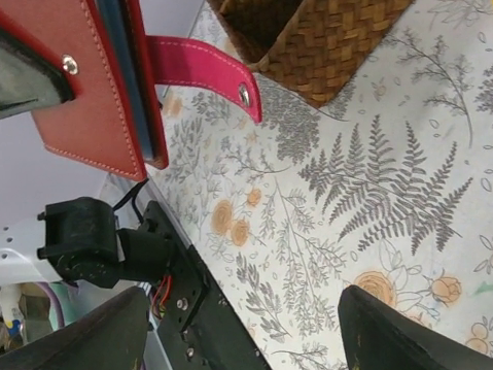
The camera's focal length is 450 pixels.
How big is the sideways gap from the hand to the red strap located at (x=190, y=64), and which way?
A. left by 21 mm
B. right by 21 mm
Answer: A. left by 21 mm
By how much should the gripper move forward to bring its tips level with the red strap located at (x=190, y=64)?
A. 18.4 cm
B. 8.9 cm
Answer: B. 8.9 cm
